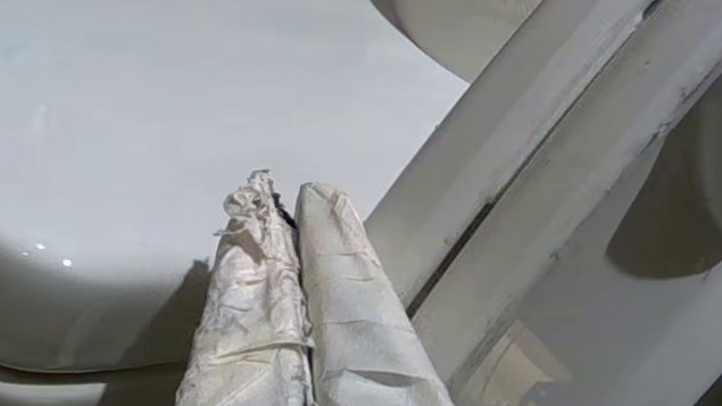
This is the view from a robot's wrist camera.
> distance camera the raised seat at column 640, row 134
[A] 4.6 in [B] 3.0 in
[A]
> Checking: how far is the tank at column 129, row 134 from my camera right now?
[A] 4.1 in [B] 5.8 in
[B]
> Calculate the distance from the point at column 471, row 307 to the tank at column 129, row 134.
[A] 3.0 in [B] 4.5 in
[A]
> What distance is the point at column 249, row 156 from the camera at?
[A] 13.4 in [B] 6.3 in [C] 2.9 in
[B]
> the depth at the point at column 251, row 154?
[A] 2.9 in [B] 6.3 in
[B]
